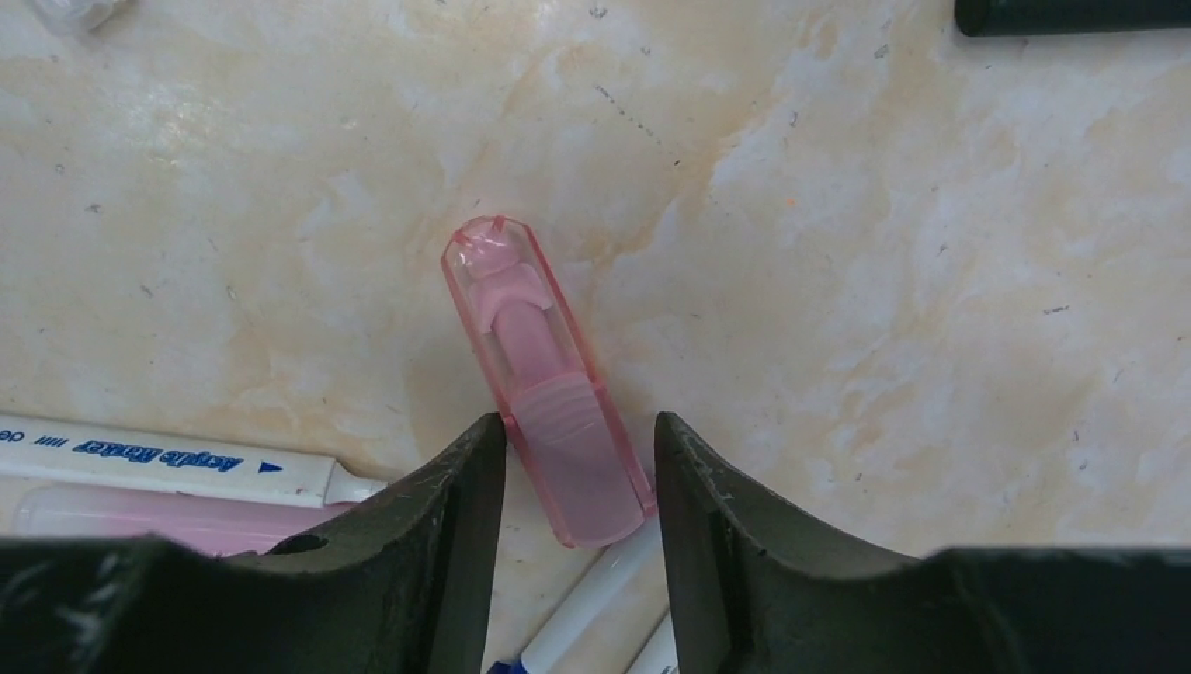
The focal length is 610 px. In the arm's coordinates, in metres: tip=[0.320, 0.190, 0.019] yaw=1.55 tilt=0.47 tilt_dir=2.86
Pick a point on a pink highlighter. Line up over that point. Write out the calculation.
Pink highlighter: at (563, 424)
Going straight down, the gripper lands at: (579, 424)
Gap right in the picture ≈ -0.005 m
Gap up in the picture ≈ 0.005 m
Picture right, in the arm's axes = (cos(yaw), sin(yaw)) = (cos(1.55), sin(1.55)) = (0.021, 1.000)
Picture up, in the arm's axes = (-sin(yaw), cos(yaw)) = (-1.000, 0.021)
Move = gap right * picture right + gap up * picture up = -0.005 * (0.021, 1.000) + 0.005 * (-1.000, 0.021) = (-0.005, -0.005) m
Goal = tip + move = (0.320, 0.190) + (-0.005, -0.005) = (0.315, 0.185) m
Distance to move = sqrt((-0.005)^2 + (-0.005)^2) = 0.007 m
Lined up before the move (within 0.02 m)? 0.007 < 0.02, so yes
